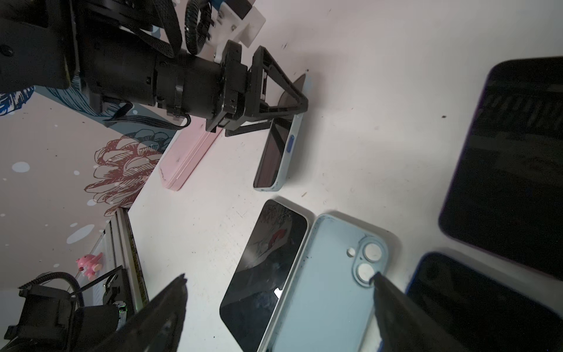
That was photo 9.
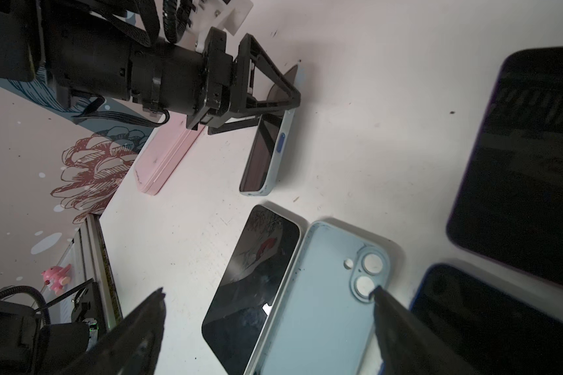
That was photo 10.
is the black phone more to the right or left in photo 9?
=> Right.
